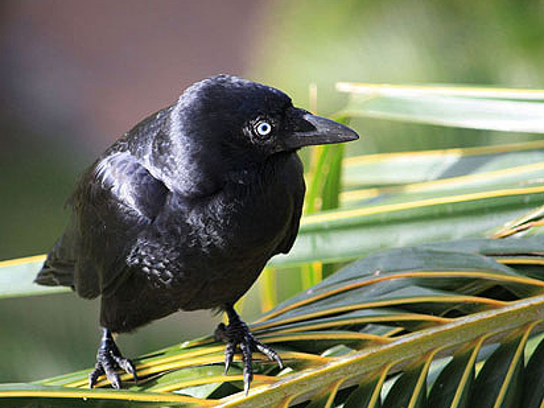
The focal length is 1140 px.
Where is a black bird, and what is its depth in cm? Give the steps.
Pixel: (189, 213)
Edge pixels: (91, 384), (289, 99)
Size in pixels = √((289 − 91)² + (384 − 99)²) = 347 px
Actual size ≈ 27.0 cm
Distance = focal length × actual size / size in pixels = 1140 × 27.0 / 347 = 88.7 cm
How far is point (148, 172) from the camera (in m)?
0.915
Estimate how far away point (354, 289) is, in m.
0.856
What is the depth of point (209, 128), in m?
0.864
